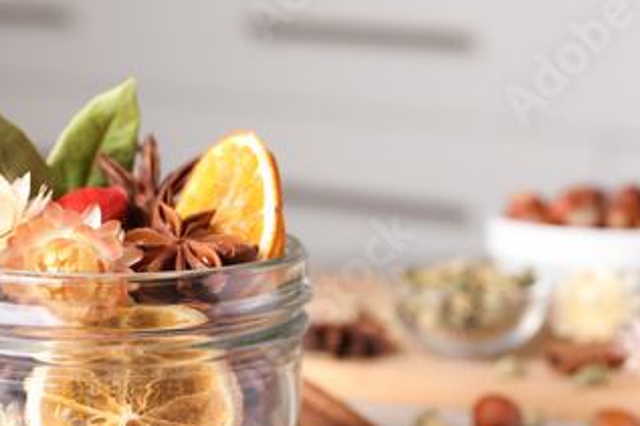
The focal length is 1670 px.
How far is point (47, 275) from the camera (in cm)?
37.9
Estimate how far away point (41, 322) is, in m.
0.385
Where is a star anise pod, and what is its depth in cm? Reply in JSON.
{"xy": [186, 243], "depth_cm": 39.6}
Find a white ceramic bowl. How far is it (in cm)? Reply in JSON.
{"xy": [604, 249], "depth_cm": 65.8}
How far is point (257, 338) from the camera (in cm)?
40.6
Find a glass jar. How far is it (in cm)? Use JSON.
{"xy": [114, 424], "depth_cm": 38.6}
